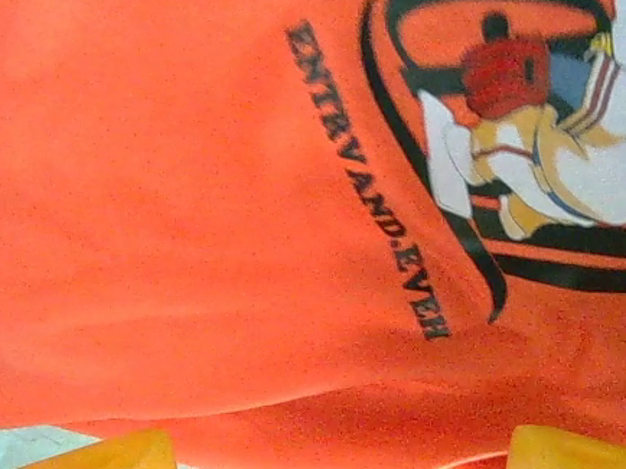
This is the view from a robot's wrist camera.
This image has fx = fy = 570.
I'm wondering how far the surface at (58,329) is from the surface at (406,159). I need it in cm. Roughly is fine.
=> The distance is about 12 cm.
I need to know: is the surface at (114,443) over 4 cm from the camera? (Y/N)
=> Y
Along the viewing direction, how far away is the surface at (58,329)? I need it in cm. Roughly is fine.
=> I'd estimate 17 cm.
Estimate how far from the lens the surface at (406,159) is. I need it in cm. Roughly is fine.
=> Maybe 11 cm.
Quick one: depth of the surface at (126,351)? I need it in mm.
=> About 163 mm from the camera.
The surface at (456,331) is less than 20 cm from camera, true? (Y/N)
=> Y
